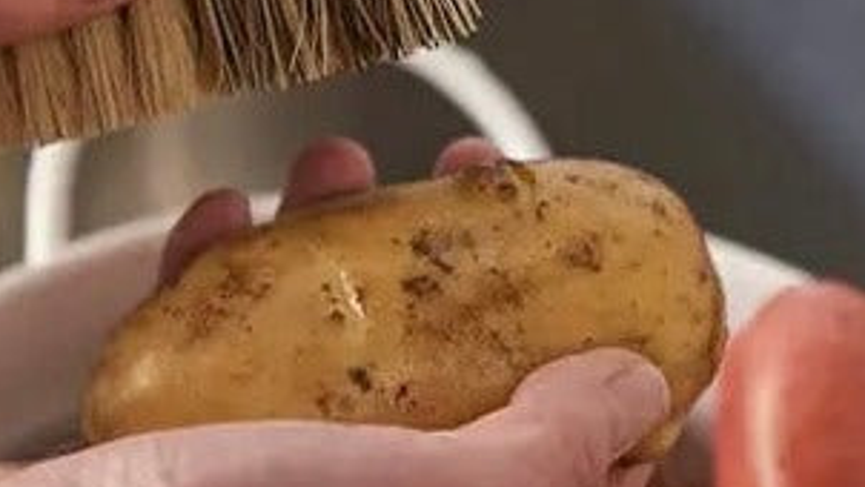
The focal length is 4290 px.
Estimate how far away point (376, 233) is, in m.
0.800
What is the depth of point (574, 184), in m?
0.806
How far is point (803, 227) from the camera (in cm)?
109.8
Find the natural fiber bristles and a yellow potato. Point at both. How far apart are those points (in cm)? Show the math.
Natural fiber bristles: at (213, 30), depth ≈ 81.9 cm
Yellow potato: at (422, 305), depth ≈ 78.8 cm
Offset in the image plane ≈ 6.5 cm
Depth offset = 81.9 - 78.8 = 3.1 cm
Distance = √(offset in the image plane² + depth offset²) = √(6.5² + 3.1²) = 7.2 cm
